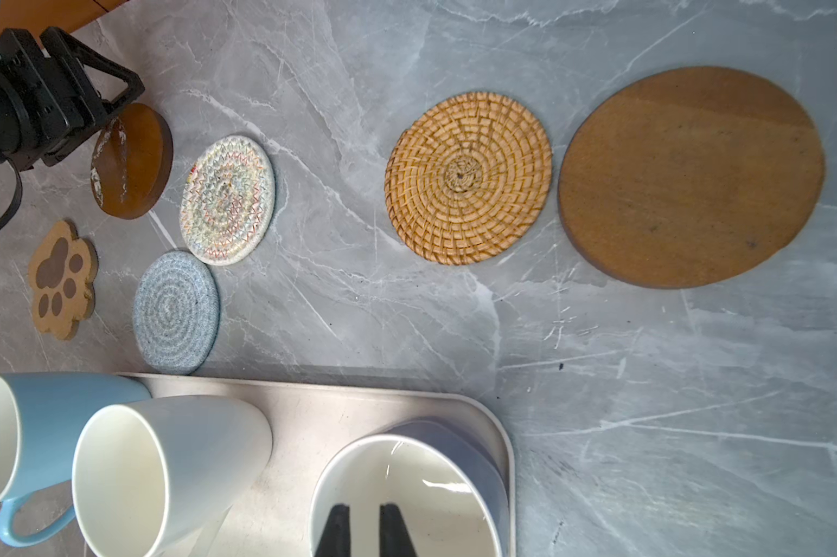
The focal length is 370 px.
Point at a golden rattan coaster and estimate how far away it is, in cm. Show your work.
Pixel: (471, 161)
Edges: (417, 120), (520, 236)
Apparent span = sqrt((520 - 417)^2 + (236 - 120)^2) = 155 px
Real span: about 10.6 cm
Depth = focal length * real span / apparent span = 370 * 10.6 / 155 = 25.3 cm
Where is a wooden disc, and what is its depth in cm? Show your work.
Pixel: (692, 172)
Edges: (664, 73), (716, 281)
Apparent span = sqrt((716 - 664)^2 + (281 - 73)^2) = 214 px
Real span: about 10.8 cm
Depth = focal length * real span / apparent span = 370 * 10.8 / 214 = 18.7 cm
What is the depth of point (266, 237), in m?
0.30
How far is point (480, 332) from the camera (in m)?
0.23
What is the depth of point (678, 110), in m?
0.19
